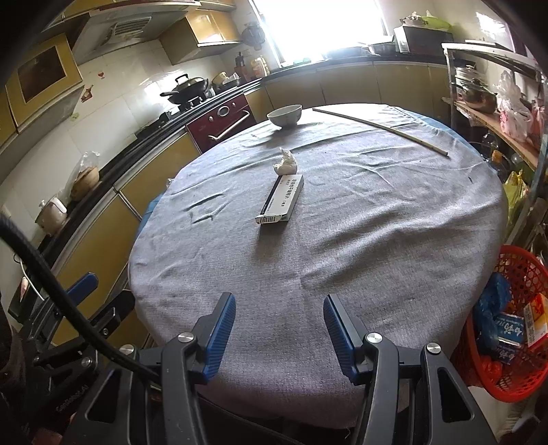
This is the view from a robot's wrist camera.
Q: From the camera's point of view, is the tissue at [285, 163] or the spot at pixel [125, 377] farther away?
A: The tissue at [285, 163].
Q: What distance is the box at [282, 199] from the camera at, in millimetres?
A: Looks like 317 millimetres.
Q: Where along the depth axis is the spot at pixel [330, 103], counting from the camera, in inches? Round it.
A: It's roughly 51 inches from the lens.
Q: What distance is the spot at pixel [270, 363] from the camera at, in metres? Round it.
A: About 0.18 metres from the camera.
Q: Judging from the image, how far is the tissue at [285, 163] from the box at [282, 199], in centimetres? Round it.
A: Approximately 9 centimetres.
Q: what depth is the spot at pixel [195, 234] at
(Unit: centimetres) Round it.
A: Roughly 37 centimetres from the viewpoint.
